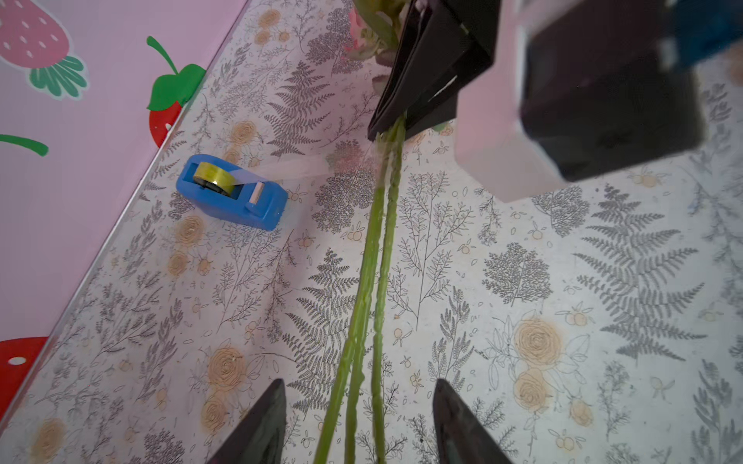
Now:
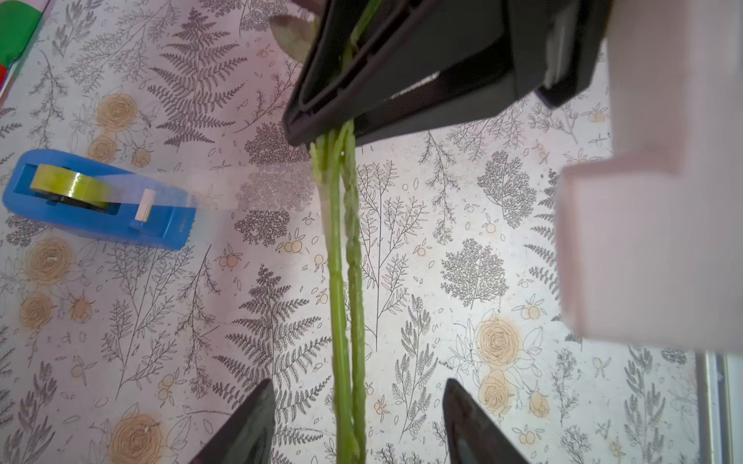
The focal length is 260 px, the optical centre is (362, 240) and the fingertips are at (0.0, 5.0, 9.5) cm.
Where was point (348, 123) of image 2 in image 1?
[399, 121]
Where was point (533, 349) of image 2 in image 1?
[577, 355]
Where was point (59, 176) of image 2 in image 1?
[210, 169]
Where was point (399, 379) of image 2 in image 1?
[435, 359]
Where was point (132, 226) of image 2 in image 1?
[246, 206]
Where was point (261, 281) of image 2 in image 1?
[326, 260]
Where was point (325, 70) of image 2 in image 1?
[391, 86]
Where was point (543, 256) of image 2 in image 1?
[594, 266]
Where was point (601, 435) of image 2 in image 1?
[658, 461]
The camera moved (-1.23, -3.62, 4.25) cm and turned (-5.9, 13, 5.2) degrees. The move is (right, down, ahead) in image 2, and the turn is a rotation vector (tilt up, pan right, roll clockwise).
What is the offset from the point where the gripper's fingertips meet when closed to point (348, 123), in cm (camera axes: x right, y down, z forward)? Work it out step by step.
Match in image 1: (399, 121)
Lens distortion: small, but non-square pixels can throw off triangulation
Estimated depth ≈ 9.4 cm
Right of the camera ≈ -0.5 cm
Down from the camera ≈ -4.0 cm
Offset = (right, down, depth) − fingertips = (-0.5, -4.0, 9.4) − (0.0, 5.0, 9.5) = (-0.5, -9.0, -0.1) cm
Is that point where the fingertips would close? no
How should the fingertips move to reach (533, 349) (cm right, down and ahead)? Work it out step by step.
Match in image 1: (577, 355)
Lens distortion: small
Without the rotation = (577, 355) rotated by (5.9, -13, -5.2) degrees = (494, 297)
Parallax in y = 297 − 349 = -52 px
Pixels from centre = 297 − 240 = 57 px
Depth = (focal length × move down − pixels from centre × move ahead) ÷ parallax = (260 × (-3.62) − 57 × 4.25) ÷ (-52) = (-941.2 − 242.25) ÷ (-52) = -1183.45 ÷ (-52) = 22.8 cm
Right of the camera ≈ 15.1 cm
Down from the camera ≈ 8.9 cm
Offset = (right, down, depth) − fingertips = (15.1, 8.9, 22.8) − (0.0, 5.0, 9.5) = (15.1, 3.9, 13.3) cm
Is that point where the fingertips would close? no
